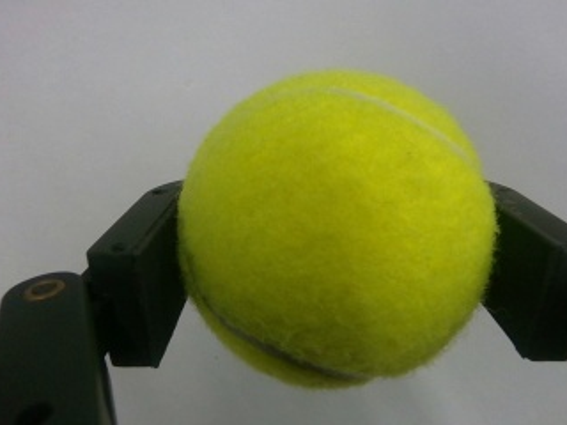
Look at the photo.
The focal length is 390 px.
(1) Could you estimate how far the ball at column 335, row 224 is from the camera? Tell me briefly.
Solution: Around 0.066 m.
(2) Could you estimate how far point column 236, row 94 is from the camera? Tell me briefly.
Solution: Around 0.203 m.
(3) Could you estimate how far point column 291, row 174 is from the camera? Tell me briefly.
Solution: Around 0.068 m.
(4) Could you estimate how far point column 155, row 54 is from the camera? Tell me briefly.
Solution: Around 0.209 m.
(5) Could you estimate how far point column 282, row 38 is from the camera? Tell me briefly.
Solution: Around 0.207 m.
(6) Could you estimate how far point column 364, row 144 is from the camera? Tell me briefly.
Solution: Around 0.068 m.
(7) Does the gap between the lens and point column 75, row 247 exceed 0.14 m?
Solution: Yep.
